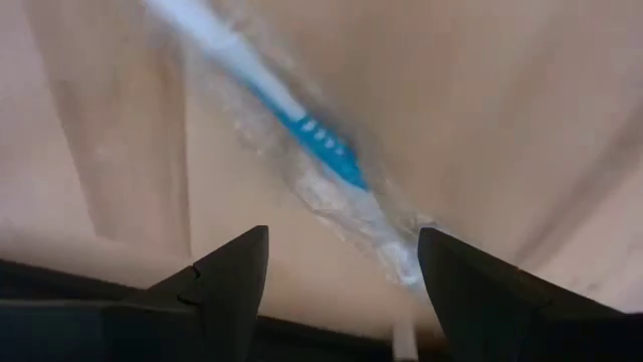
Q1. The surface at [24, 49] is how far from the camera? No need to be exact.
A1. The camera is 4 in from the surface at [24, 49].

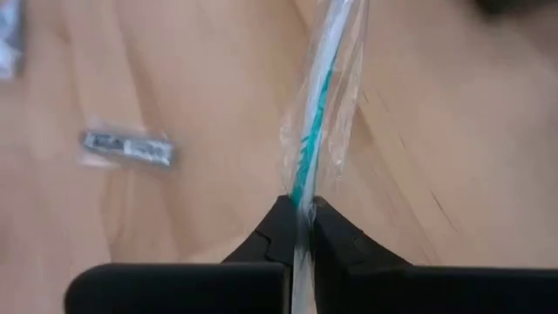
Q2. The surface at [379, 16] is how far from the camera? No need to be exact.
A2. The camera is 8 in from the surface at [379, 16].

